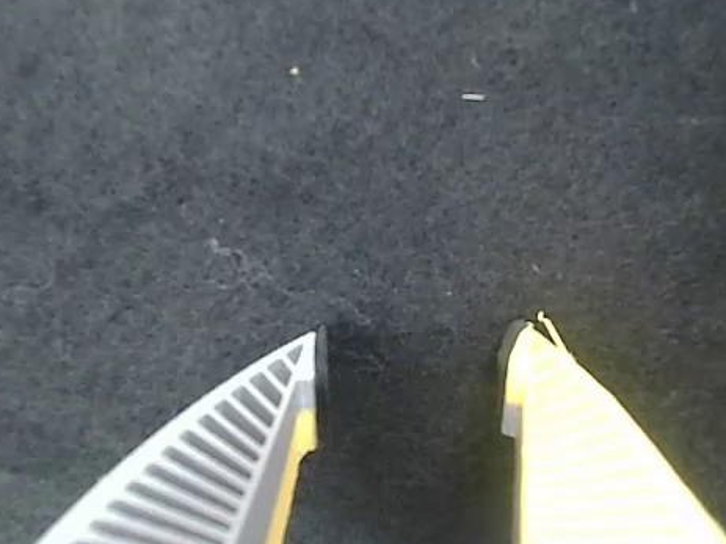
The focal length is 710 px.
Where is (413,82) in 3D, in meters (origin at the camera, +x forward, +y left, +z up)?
(0.104, -0.007, 0.028)

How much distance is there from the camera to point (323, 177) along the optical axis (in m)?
0.109

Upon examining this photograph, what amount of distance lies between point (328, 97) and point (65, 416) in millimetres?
70

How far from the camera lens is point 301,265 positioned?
0.113 m

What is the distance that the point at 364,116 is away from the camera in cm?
10.6

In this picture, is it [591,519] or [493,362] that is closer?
[591,519]

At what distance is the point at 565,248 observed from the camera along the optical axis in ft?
0.367

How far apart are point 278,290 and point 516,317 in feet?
0.127

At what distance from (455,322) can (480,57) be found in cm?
4.1

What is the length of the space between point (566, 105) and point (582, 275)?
27 mm

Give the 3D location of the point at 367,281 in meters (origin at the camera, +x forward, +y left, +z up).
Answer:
(0.114, -0.001, -0.001)

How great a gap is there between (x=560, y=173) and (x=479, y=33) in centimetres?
2.4

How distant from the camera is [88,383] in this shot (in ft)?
0.394

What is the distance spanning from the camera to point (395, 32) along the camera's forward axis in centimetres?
10.2

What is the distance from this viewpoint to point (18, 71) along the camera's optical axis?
0.343 ft

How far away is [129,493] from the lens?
86 millimetres

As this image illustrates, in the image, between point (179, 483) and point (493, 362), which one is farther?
point (493, 362)

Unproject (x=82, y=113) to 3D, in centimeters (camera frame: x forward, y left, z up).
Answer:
(10.6, 4.2, 2.4)

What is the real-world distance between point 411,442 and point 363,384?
0.044 feet

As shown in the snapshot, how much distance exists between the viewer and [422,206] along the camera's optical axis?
0.361 ft
